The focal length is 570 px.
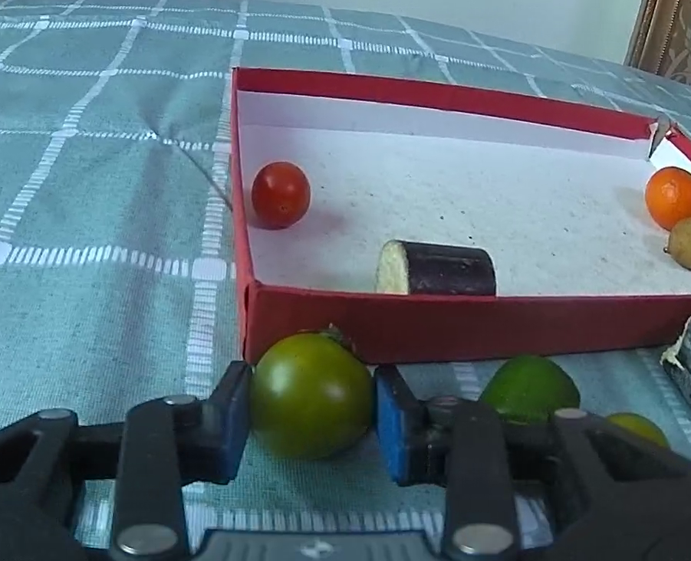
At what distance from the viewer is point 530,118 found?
35.0 cm

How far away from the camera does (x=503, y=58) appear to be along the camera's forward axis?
563mm

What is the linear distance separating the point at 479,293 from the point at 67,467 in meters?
0.136

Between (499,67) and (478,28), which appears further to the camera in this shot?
(478,28)

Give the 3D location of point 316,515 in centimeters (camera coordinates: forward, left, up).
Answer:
(14.3, 0.7, -6.3)

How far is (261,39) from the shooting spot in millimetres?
453

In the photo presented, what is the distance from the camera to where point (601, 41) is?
3.400ft

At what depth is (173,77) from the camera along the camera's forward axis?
358 mm

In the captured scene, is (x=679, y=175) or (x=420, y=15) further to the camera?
(x=420, y=15)

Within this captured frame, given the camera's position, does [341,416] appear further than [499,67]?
No

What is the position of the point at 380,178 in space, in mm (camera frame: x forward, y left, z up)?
(287, -18, 51)

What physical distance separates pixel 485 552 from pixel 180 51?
419mm

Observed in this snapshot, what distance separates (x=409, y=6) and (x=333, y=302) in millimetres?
1069

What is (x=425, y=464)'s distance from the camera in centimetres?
10.2

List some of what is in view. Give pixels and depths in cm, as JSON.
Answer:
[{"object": "green tomato", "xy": [310, 404], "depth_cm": 13.5}]

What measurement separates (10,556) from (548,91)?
0.534 metres

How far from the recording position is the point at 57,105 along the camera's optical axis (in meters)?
0.298

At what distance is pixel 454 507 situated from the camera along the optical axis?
7.1cm
